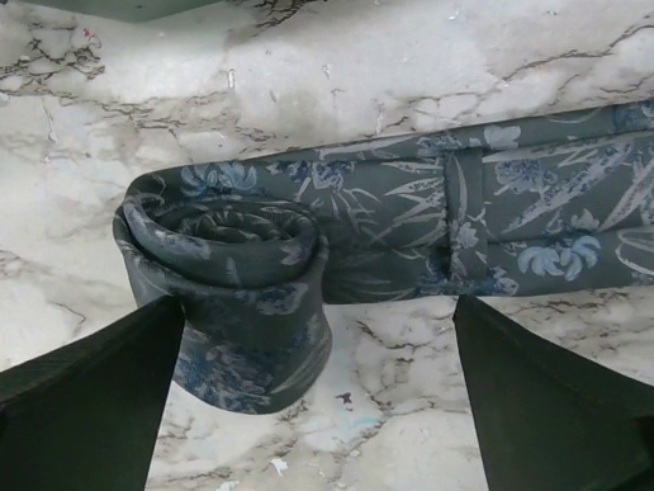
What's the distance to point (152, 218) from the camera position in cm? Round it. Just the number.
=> 16
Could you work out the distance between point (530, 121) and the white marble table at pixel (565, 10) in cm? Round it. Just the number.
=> 4
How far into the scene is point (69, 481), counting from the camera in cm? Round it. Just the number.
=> 9
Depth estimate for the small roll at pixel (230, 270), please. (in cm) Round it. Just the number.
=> 14
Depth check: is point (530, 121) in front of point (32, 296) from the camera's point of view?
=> yes
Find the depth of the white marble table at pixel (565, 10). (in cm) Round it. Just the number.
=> 17
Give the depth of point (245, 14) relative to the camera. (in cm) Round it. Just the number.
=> 18
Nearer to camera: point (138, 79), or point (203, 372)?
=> point (203, 372)
